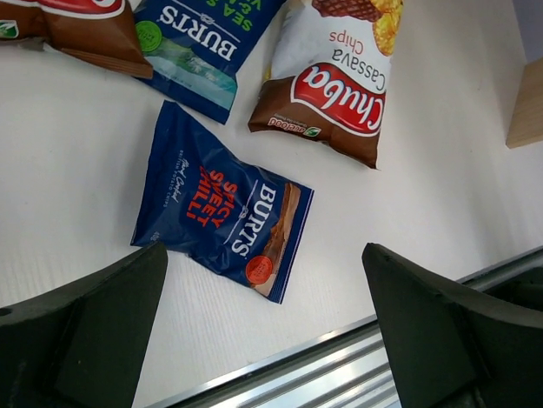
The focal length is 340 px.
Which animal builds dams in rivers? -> The beaver
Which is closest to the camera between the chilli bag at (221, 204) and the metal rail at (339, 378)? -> It's the chilli bag.
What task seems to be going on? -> The gripper seems to be about to pick up a bag of snacks.
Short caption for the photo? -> An open gripper above snack bags on a white surface.
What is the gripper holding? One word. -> Nothing
